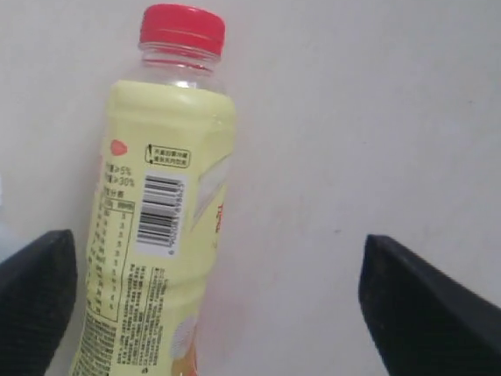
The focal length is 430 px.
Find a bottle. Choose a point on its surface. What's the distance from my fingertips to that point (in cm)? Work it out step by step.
Where the fingertips would meet: pixel (224, 264), depth ~ 12.0 cm
Bottle: pixel (166, 147), depth ~ 17.7 cm
Ahead = object depth - fingertip depth = 17.7 - 12.0 = 5.7 cm
Right of the fingertips ~ -2.3 cm
Down from the fingertips ~ -3.3 cm
Total distance = sqrt(ahead**2 + right**2 + down**2) = sqrt(5.7**2 + (-2.3)**2 + (-3.3)**2) = 7.0 cm
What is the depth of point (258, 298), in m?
0.25
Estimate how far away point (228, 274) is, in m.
0.25
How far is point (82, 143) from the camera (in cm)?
24.0
